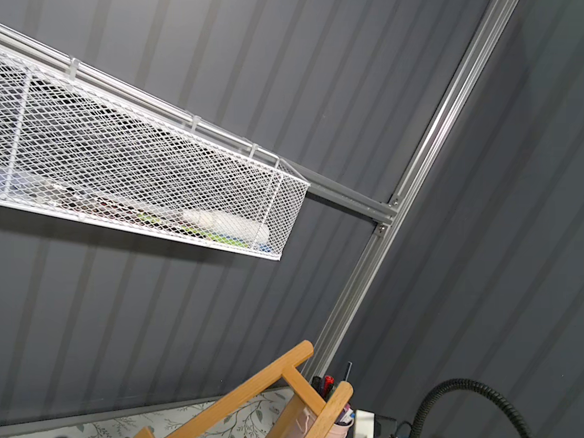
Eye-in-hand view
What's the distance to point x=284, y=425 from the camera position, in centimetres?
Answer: 44.3 cm
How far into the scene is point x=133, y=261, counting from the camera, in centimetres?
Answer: 48.6 cm
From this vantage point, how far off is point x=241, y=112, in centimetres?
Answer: 50.7 cm
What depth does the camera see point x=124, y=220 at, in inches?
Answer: 12.8 in
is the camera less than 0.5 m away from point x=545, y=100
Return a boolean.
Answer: false
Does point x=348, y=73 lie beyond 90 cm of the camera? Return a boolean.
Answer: false
